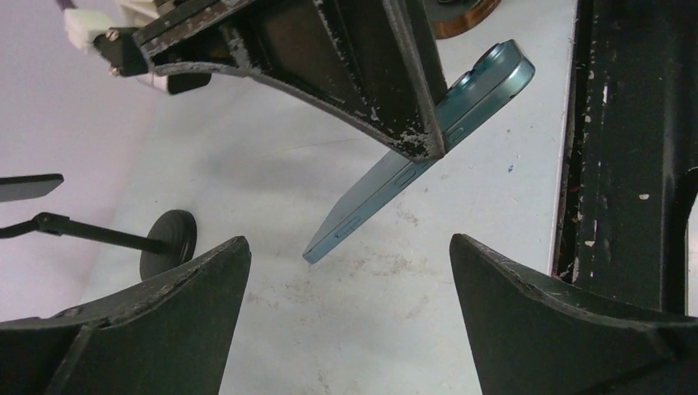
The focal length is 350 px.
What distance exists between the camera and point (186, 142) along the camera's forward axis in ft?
1.866

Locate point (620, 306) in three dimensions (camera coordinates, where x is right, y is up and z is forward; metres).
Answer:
(0.057, -0.023, 0.074)

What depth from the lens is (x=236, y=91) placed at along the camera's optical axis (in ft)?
1.725

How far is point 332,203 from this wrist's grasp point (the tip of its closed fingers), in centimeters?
19.2

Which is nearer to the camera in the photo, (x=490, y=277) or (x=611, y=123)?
(x=490, y=277)

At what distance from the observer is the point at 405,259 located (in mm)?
278

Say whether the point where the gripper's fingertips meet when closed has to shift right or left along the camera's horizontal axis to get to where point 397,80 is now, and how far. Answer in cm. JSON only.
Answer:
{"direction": "right", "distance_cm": 1.9}

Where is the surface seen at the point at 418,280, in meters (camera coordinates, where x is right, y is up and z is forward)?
(0.050, -0.061, 0.266)

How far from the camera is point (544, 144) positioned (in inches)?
9.64

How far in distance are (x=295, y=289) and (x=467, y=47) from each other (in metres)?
0.269

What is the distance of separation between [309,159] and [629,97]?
0.274 m

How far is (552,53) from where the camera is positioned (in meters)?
0.263

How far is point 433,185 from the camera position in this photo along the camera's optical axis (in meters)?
0.285

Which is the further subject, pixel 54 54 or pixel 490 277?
pixel 54 54

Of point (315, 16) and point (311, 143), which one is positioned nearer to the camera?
point (315, 16)

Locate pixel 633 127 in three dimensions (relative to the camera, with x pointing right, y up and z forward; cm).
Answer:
(17.3, 4.3, 21.5)

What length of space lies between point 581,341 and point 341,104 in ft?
0.356

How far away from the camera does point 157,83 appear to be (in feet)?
0.635

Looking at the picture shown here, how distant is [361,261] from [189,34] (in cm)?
21.7

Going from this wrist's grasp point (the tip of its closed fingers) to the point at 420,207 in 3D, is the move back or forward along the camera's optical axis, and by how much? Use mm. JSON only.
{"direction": "forward", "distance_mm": 135}

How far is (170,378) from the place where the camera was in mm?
86

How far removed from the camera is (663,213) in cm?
19.4

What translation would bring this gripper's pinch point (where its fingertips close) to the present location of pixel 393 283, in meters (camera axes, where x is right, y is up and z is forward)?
(0.035, -0.049, 0.128)

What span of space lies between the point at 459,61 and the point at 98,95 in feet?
2.105

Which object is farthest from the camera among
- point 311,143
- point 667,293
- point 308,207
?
point 311,143

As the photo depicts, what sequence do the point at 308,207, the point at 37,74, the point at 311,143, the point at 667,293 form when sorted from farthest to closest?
1. the point at 37,74
2. the point at 311,143
3. the point at 308,207
4. the point at 667,293
